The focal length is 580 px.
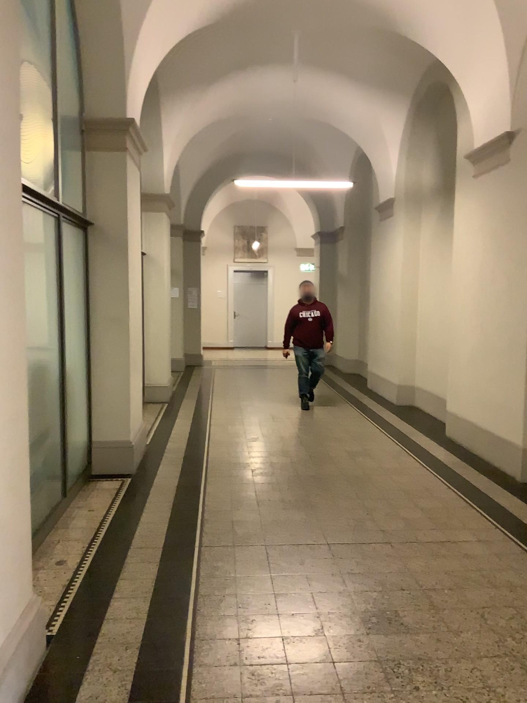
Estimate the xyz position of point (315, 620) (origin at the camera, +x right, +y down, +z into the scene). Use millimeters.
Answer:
(256, 1330, 2805)

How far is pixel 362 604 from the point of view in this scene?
2.96m

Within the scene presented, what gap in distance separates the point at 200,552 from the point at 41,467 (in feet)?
4.32

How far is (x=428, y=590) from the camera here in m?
3.10

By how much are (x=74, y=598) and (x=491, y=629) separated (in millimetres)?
2054

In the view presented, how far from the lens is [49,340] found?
4.13 metres

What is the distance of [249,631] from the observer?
2.70 metres

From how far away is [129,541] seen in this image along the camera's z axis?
368 centimetres

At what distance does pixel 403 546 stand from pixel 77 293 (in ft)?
9.47

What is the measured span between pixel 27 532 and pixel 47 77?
9.82 ft

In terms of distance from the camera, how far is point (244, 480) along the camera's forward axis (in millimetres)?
4879

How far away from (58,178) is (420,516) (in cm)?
356

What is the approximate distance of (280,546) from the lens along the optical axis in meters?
3.63

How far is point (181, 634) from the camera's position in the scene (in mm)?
2680

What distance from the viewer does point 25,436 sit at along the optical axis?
7.58ft

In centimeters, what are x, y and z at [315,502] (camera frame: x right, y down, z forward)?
(40, 119, 438)

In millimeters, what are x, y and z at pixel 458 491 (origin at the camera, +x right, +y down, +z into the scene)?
(1551, 1168, 4617)
